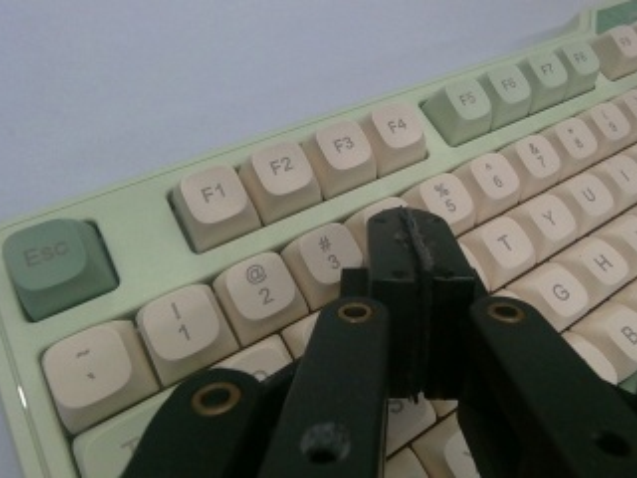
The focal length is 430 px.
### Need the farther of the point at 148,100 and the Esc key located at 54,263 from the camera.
point at 148,100

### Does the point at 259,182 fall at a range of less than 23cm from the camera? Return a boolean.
true

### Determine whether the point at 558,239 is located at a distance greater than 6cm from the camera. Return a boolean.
true

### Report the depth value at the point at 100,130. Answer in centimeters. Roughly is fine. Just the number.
17

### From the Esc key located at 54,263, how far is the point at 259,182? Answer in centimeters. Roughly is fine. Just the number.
5

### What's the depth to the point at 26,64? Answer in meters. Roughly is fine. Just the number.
0.18

